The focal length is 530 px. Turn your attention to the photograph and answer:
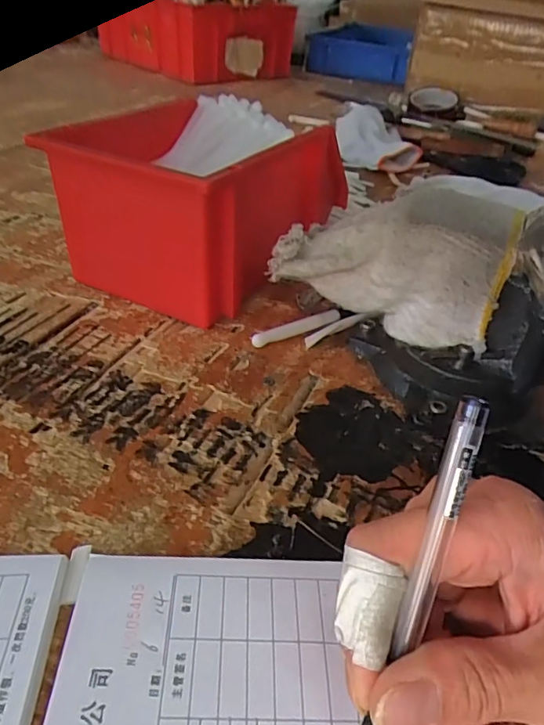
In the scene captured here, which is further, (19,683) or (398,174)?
(398,174)

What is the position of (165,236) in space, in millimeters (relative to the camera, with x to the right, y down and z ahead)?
(-70, -82, 346)

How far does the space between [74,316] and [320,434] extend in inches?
8.44

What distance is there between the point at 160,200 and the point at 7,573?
22.5 cm

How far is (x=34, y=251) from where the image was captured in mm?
480

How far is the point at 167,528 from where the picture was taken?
0.253 meters

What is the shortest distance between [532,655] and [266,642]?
0.095 metres

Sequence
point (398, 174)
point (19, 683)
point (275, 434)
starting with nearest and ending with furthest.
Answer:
point (19, 683)
point (275, 434)
point (398, 174)

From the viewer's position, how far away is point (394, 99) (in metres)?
1.172

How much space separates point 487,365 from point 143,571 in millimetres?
229

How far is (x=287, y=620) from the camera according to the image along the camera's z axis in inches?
8.37

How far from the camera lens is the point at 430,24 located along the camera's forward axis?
3.816ft

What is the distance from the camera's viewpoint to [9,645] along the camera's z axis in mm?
199

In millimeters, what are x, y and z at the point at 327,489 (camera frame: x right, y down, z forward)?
(29, 67, 279)

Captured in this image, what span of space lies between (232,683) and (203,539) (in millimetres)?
68

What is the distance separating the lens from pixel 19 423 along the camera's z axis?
0.992ft

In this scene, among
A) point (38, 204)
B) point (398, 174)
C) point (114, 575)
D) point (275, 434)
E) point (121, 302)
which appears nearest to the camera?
point (114, 575)

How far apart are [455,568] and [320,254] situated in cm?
20.6

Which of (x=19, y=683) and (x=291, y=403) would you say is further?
(x=291, y=403)

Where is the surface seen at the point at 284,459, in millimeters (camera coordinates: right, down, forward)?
(7, 54, 294)

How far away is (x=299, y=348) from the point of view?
1.242 feet

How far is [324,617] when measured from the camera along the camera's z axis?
0.709 feet

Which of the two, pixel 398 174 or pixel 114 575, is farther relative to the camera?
pixel 398 174
